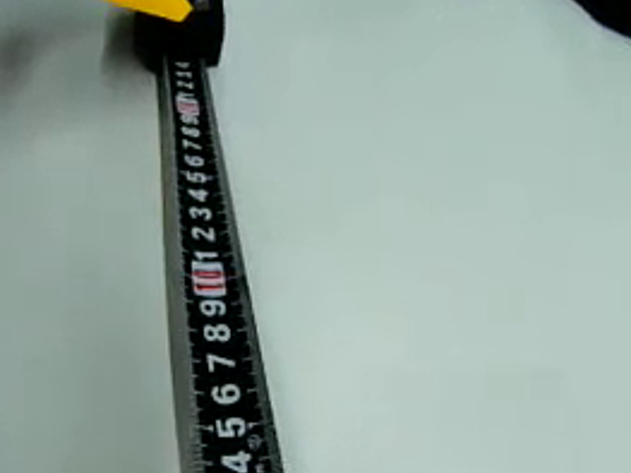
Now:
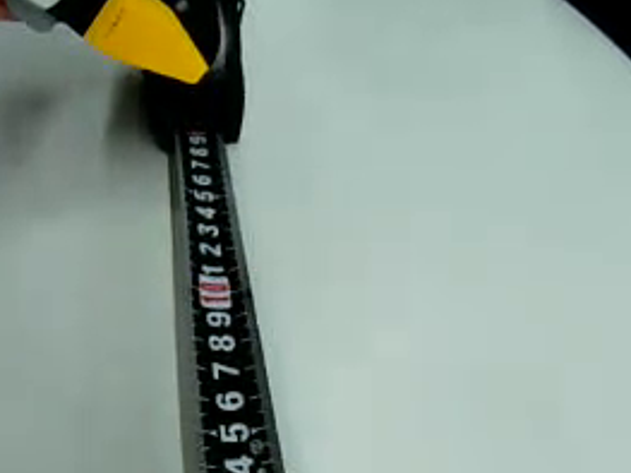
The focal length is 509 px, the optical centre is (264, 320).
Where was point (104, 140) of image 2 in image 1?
[99, 69]
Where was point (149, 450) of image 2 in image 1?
[144, 299]
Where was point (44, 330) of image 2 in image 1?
[48, 213]
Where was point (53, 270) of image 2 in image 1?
[57, 168]
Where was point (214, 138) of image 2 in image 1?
[198, 63]
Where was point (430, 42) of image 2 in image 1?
out of view
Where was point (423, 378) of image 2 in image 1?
[387, 243]
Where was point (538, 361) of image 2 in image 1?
[492, 236]
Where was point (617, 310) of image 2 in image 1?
[567, 204]
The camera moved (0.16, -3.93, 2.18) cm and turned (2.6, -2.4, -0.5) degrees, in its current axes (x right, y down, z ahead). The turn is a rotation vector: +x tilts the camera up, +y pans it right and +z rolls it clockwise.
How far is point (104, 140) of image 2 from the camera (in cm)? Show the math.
Match in image 1: (99, 69)
Lens distortion: too large to triangulate
Estimated depth ~ 24.4 cm
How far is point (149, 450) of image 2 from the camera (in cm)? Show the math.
Match in image 1: (144, 299)
Lens distortion: small
Corrected for the turn = (144, 299) rotated by (-2.6, 2.4, 0.5) degrees = (166, 321)
Disparity in y = 321 - 450 = -129 px
Pixels from centre = 321 - 320 = 1 px
Depth = (focal length * move down - pixels from centre * move ahead) / disparity = (509 * (-3.93) - 1 * 2.18) / (-129) = (-2000.37 - 2.18) / (-129) = -2002.55 / (-129) = 15.5 cm
